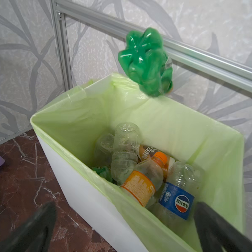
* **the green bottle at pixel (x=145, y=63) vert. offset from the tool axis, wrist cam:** up 7.2 centimeters
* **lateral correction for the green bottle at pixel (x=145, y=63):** right
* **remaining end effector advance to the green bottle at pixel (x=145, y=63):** 15.7 centimeters
